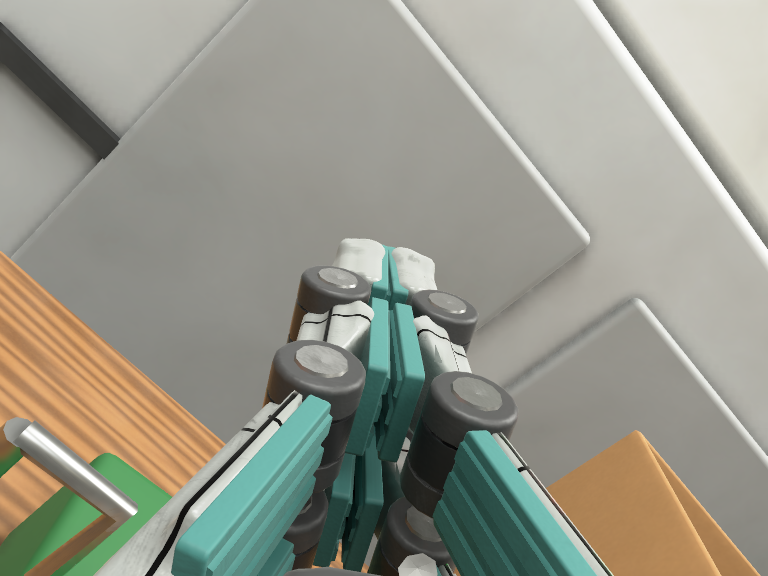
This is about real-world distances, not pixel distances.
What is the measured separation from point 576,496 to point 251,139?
0.733 metres

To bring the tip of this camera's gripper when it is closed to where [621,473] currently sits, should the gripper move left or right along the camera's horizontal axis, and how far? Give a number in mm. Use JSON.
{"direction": "right", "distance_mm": 242}

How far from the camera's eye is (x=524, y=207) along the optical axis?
1.032 m

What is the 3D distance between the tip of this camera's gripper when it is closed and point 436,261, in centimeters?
93.0

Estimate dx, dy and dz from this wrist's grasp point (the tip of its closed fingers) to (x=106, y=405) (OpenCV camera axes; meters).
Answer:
(-0.250, 0.091, 0.400)

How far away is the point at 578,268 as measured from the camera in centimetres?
109.6

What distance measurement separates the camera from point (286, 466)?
0.075 metres

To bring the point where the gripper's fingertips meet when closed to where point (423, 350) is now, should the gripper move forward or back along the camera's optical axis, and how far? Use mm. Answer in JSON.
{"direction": "back", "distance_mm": 37}

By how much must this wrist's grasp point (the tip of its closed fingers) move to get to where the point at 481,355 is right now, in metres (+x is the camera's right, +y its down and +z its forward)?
(0.194, 0.115, 1.017)

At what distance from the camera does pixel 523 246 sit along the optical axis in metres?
1.057

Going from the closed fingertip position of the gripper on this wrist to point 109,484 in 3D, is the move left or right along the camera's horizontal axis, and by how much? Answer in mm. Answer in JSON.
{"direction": "left", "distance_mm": 107}

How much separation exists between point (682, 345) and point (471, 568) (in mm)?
1204

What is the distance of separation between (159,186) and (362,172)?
1.155 feet

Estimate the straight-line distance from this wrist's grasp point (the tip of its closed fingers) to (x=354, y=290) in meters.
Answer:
0.032

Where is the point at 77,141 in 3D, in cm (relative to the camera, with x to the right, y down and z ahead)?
(-52.9, -25.3, 103.4)

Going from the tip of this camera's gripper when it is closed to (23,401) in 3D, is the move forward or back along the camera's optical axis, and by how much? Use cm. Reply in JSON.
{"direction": "forward", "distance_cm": 33.4}

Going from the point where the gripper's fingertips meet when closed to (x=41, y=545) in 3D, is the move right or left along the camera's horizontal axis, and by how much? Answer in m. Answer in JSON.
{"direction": "left", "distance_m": 0.173}

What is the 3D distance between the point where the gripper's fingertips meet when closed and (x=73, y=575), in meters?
0.256

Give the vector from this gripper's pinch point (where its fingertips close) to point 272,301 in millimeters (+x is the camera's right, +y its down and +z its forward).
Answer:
(-202, 8, 959)

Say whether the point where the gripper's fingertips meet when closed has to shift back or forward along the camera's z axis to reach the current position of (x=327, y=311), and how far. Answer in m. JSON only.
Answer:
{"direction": "back", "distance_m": 0.029}
